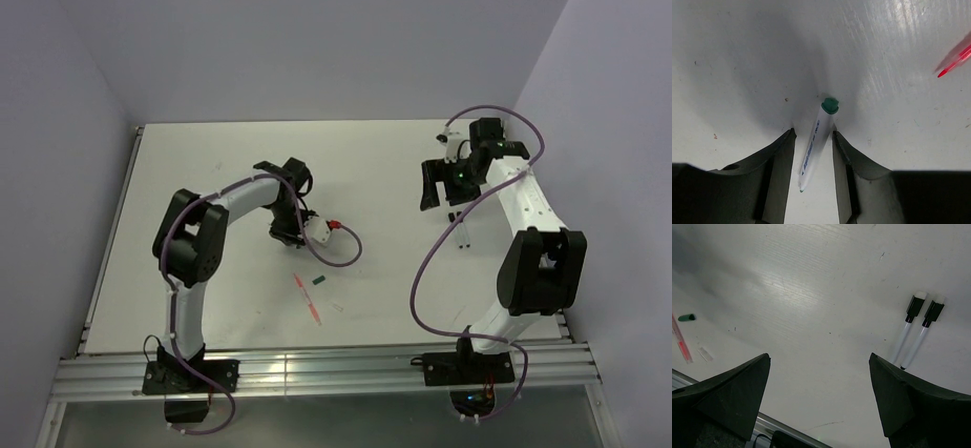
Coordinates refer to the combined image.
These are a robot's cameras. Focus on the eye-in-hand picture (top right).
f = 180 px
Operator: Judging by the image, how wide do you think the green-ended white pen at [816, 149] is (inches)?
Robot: 0.5 in
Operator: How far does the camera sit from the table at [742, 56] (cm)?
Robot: 11.6 cm
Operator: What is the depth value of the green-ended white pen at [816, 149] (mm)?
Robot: 153 mm
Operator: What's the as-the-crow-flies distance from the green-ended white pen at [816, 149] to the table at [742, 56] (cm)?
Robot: 8.9 cm
